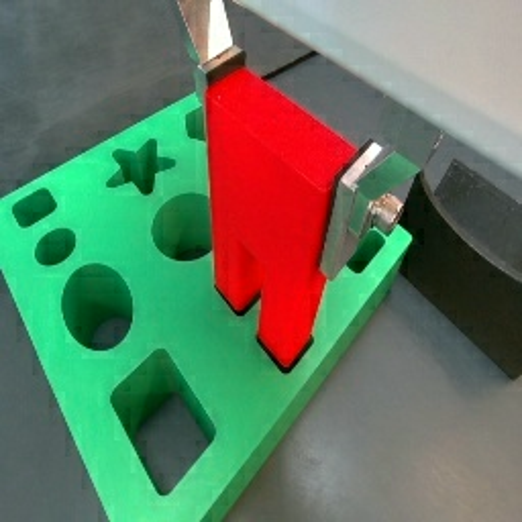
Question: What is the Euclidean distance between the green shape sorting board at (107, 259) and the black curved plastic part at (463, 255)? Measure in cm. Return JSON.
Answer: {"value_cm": 25.6}

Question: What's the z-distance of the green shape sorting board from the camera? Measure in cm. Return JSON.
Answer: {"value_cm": 21.7}

